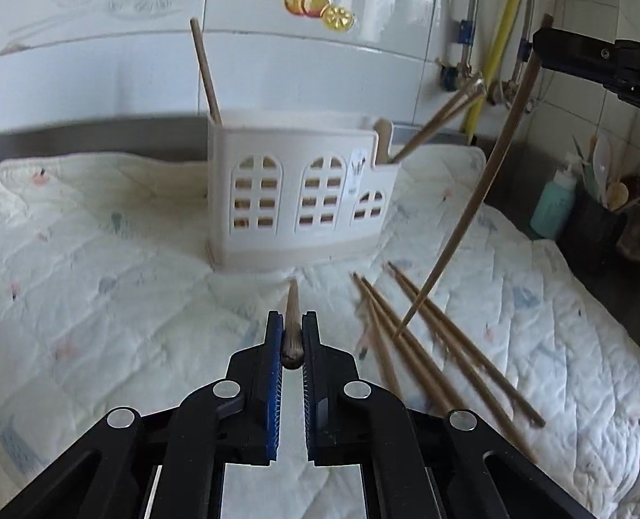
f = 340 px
Compute the depth of pixel 52,365 in camera coordinates. No need to be exact. Its depth is about 193mm.
Compute the depth of pixel 528,306 in camera coordinates. No need to be exact. Its depth is about 348mm.
Compute the depth of pixel 503,106 in camera coordinates. No need to be exact. Its depth is about 542mm.
Compute the depth of pixel 516,290 in camera coordinates. No need to be exact. Its depth is about 371mm.
Compute the depth of pixel 517,63 in camera coordinates. No need to be exact. Its depth is about 459mm.
